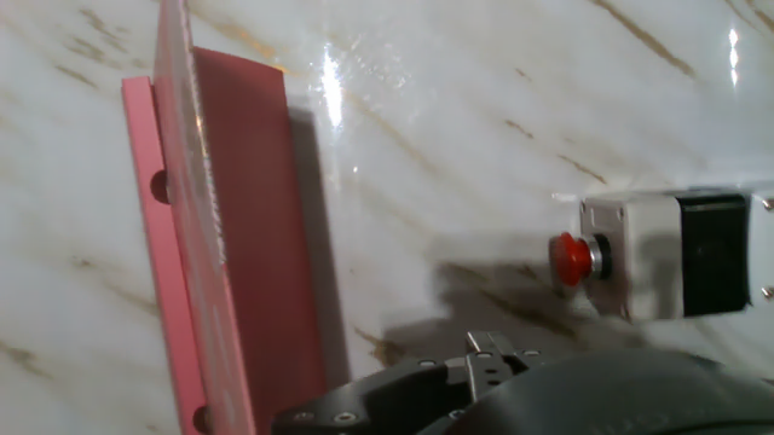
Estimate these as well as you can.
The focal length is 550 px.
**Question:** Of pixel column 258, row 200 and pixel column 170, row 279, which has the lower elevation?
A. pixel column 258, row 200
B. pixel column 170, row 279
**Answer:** B

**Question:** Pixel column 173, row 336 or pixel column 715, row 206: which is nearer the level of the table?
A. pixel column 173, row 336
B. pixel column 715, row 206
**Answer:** A

